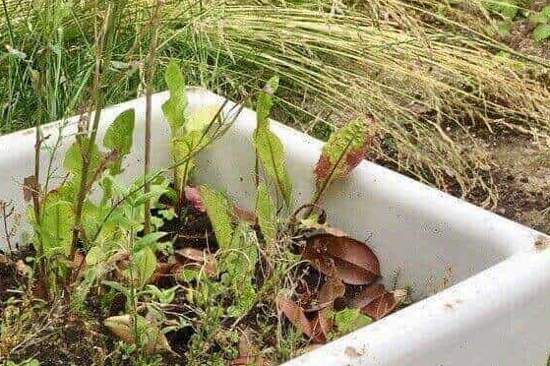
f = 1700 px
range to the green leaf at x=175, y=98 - 142.6 centimetres
